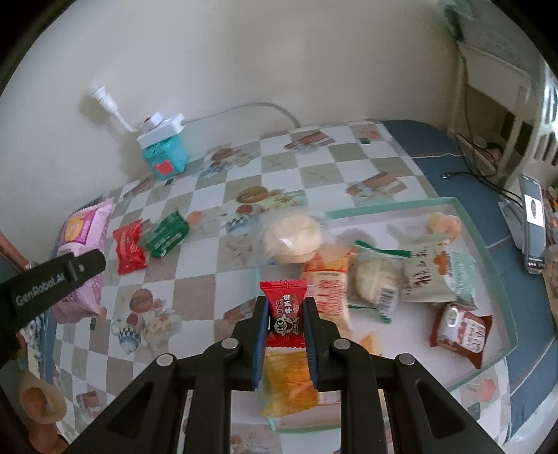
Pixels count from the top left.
How far is pixel column 228, row 308 from me, looking through this camera? About 24.1cm
Find out if pixel column 277, row 356 is farther than 27cm from the camera
Answer yes or no. No
Measure pixel column 298, row 256 to pixel column 372, row 394, straight line. About 16.1cm
Using depth, how far is pixel column 114, row 324 from pixel column 122, row 359? About 6.2cm
Work out how far pixel column 298, row 256 is from the camera's viewpoint. About 20.6cm
Which one is less deep in the scene, pixel column 372, row 394 or pixel column 114, row 324? Pixel column 372, row 394
